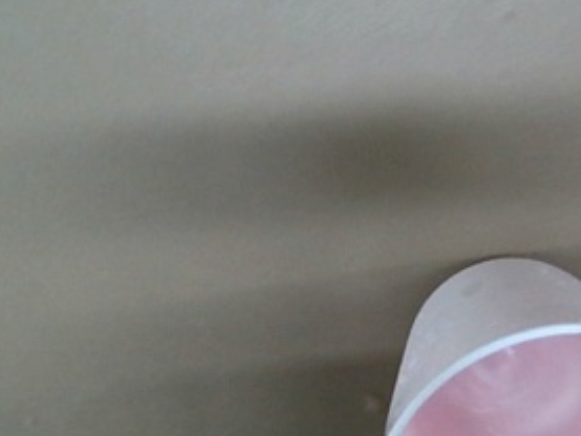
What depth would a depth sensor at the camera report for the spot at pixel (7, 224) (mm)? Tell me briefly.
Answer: 244 mm.
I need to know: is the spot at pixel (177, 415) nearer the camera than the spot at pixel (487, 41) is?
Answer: No.
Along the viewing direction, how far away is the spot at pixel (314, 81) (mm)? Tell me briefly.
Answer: Depth: 222 mm.
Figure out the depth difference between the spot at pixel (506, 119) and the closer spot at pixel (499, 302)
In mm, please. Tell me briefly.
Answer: It's 41 mm deeper.
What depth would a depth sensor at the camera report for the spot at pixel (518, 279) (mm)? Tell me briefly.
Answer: It's 199 mm away.
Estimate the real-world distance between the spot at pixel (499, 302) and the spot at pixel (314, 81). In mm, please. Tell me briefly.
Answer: Approximately 82 mm.
